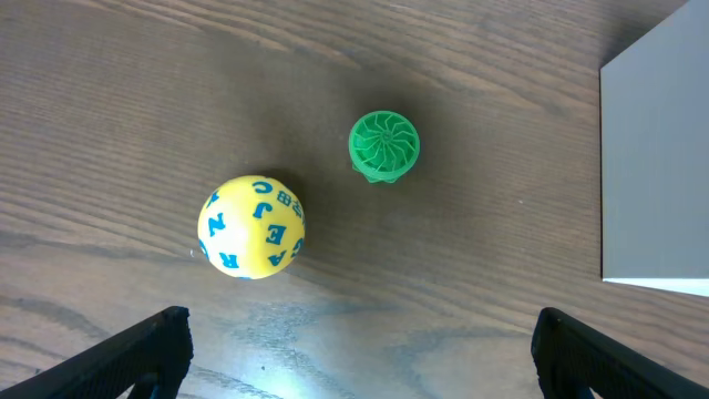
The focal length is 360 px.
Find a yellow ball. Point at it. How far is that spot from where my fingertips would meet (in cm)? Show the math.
Where the fingertips would meet: pixel (353, 327), depth ≈ 9.5 cm
Yellow ball: pixel (252, 216), depth ≈ 20.4 cm
Forward = object depth − fingertip depth = 20.4 − 9.5 = 10.9 cm
Right of the fingertips ≈ -5.9 cm
Down from the fingertips ≈ -2.4 cm
Straight-line distance = √(forward² + right² + down²) = √(10.9² + (-5.9)² + (-2.4)²) = 12.6 cm
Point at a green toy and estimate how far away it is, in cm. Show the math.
Location: (384, 147)
Edge pixels: (349, 146), (419, 146)
Span in the image = 419 − 349 = 70 px
True span ≈ 5.0 cm
Distance from the camera = focal length × true span / span in the image = 360 × 5.0 / 70 = 25.7 cm
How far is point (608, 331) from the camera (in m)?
0.270
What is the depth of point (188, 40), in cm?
29.4
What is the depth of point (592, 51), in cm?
32.2
